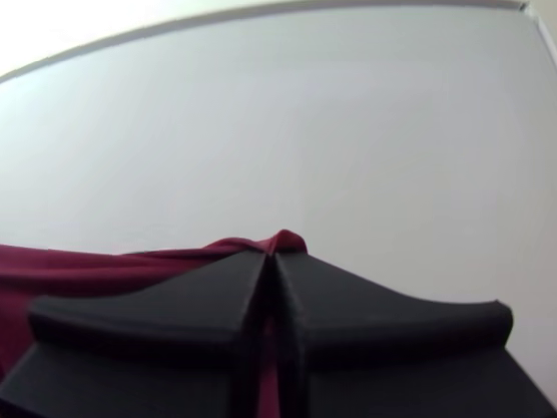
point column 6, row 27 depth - 75 cm
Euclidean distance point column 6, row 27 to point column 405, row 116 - 122 cm
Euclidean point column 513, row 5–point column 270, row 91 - 62 cm
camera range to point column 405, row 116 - 56 cm
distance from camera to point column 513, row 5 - 56 cm
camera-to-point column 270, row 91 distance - 60 cm
